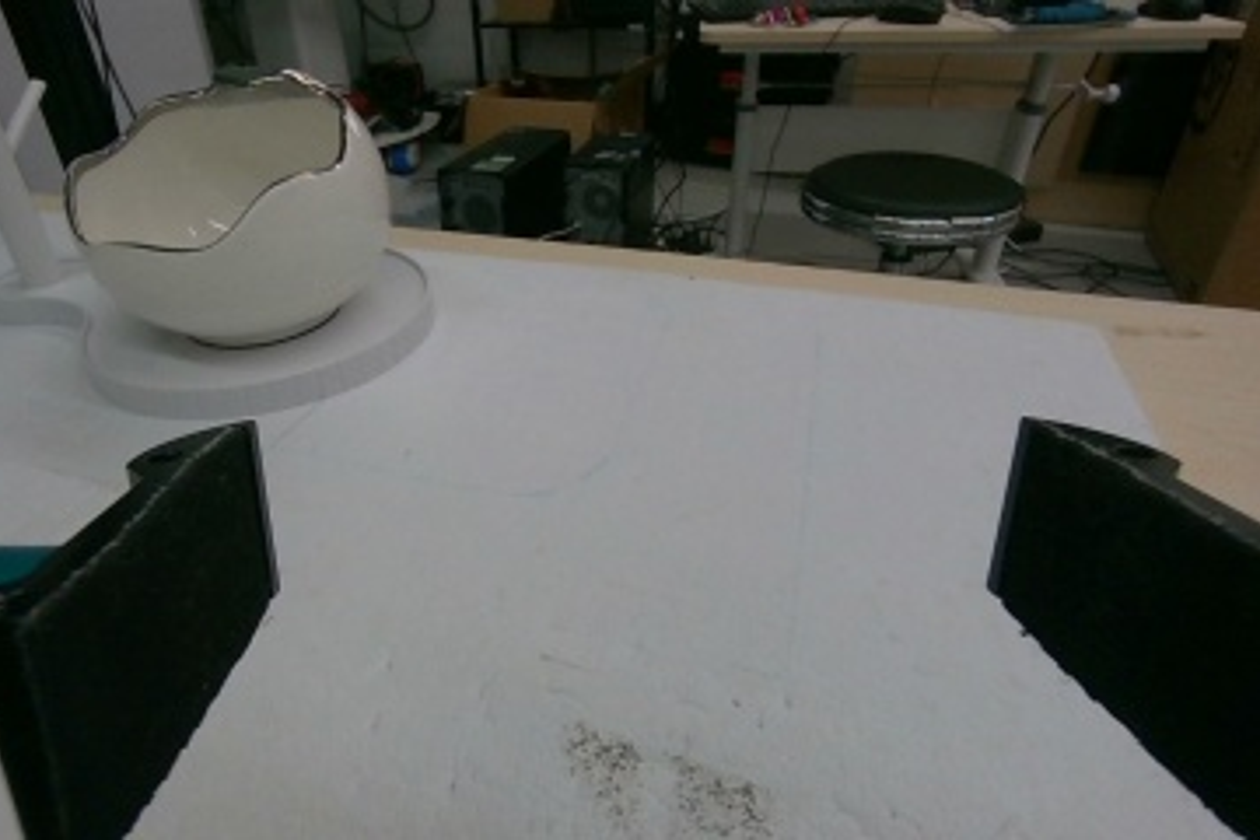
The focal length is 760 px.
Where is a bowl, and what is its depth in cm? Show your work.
Position in the image: (232, 253)
Edge pixels: (85, 256), (383, 177)
Size in pixels = √((383 - 85)² + (256 - 177)²) = 308 px
Physical size ≈ 12.4 cm
Depth = focal length × physical size / size in pixels = 760 × 12.4 / 308 = 30.6 cm
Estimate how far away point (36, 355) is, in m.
0.377
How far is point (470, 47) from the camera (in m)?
3.152
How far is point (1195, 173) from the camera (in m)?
1.878
